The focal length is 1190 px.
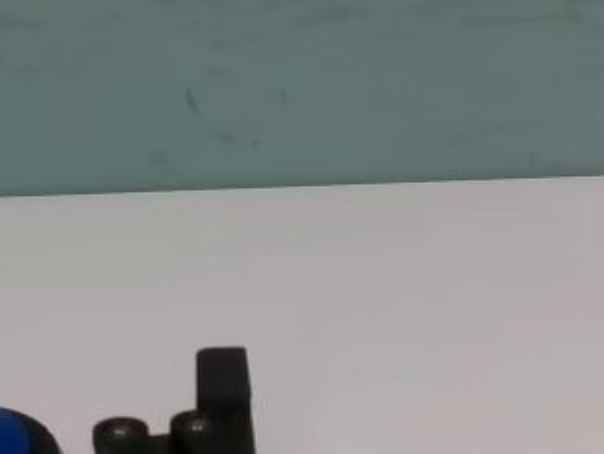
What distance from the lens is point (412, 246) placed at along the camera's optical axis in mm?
540

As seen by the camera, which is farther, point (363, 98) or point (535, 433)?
point (363, 98)

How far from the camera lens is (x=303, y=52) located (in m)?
0.602

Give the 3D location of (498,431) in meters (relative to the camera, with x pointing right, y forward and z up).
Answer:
(0.061, 0.389, -0.064)

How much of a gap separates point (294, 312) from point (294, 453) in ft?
0.348

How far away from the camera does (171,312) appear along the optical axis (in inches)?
19.22

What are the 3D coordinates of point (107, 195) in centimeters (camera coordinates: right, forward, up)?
(-10.4, 63.6, 1.7)

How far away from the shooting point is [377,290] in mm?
497

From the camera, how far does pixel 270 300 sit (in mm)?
493

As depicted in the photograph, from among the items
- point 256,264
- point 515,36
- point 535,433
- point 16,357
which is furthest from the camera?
point 515,36

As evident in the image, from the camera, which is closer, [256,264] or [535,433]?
[535,433]

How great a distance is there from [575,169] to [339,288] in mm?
171

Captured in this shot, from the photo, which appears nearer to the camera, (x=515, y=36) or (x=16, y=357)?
(x=16, y=357)

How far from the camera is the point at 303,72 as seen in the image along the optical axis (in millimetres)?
606

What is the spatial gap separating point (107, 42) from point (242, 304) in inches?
7.40

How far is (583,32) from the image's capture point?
23.10 inches

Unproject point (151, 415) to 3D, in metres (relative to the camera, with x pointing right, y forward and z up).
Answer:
(-0.051, 0.409, -0.064)

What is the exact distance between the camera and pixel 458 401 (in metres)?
0.408

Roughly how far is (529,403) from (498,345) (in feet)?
0.141

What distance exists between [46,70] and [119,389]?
0.246 meters

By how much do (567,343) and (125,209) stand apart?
0.842ft

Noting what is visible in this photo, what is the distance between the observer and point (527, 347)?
44.2 cm

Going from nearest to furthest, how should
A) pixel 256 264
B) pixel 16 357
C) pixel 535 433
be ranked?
1. pixel 535 433
2. pixel 16 357
3. pixel 256 264
